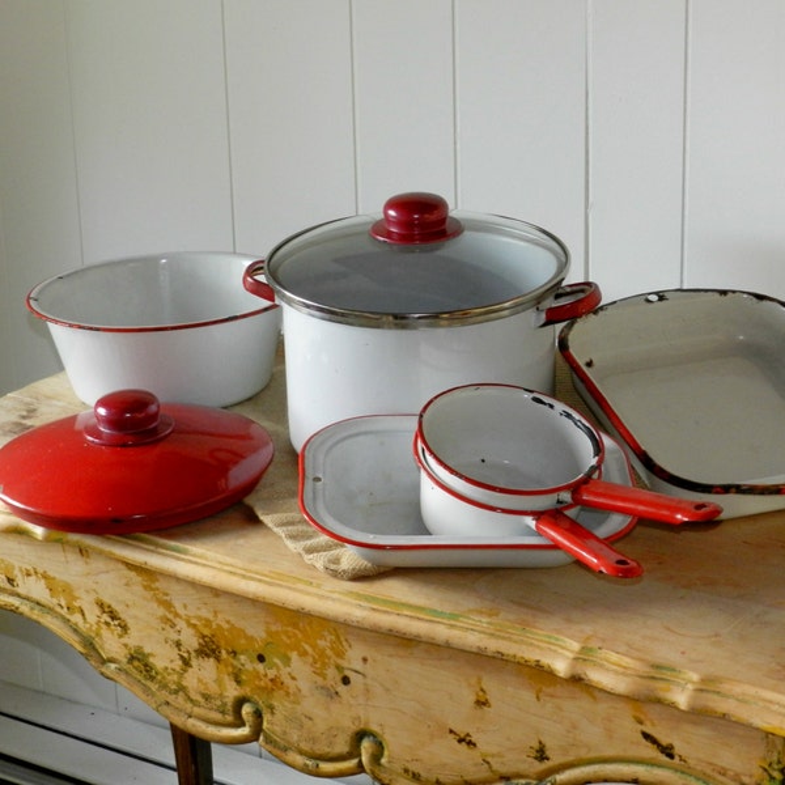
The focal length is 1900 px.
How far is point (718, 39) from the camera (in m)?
1.816
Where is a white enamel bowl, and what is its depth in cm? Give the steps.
Location: (161, 329)
Endpoints: (30, 310), (276, 339)
Size in pixels = √((276 - 30)² + (339 - 310)²) = 248 px
True size ≈ 22.9 cm
Distance = focal length · true size / size in pixels = 1900 · 22.9 / 248 = 175.4 cm
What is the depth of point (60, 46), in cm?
223.0
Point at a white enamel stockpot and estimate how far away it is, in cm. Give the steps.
Location: (414, 308)
Endpoints: (285, 329), (594, 284)
Size in pixels = √((594 - 285)² + (329 - 284)²) = 312 px
True size ≈ 26.0 cm
Distance = focal length · true size / size in pixels = 1900 · 26.0 / 312 = 158.3 cm
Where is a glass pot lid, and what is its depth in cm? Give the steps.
Location: (418, 266)
Endpoints: (266, 271), (567, 261)
Size in pixels = √((567 - 266)² + (271 - 261)²) = 301 px
True size ≈ 25.4 cm
Distance = focal length · true size / size in pixels = 1900 · 25.4 / 301 = 160.3 cm
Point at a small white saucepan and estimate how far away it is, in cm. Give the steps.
Location: (530, 457)
Endpoints: (420, 418), (716, 517)
Size in pixels = √((716 - 420)² + (517 - 418)²) = 312 px
True size ≈ 25.3 cm
Distance = focal length · true size / size in pixels = 1900 · 25.3 / 312 = 154.1 cm
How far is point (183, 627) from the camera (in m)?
1.547
